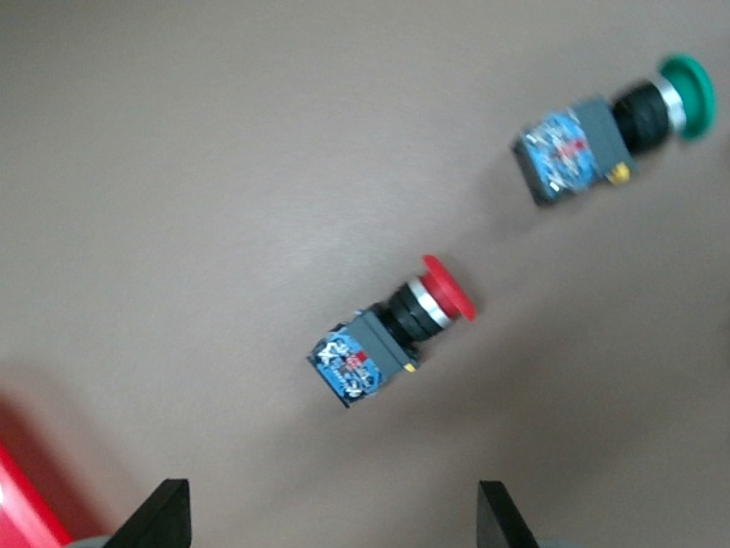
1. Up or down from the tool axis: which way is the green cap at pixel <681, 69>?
The gripper should go up.
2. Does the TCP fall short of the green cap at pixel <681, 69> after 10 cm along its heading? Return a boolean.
False
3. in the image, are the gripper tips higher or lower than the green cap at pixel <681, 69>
The gripper tips are lower in the image.
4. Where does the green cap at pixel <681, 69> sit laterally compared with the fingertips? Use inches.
Probably 5.7 in to the right.
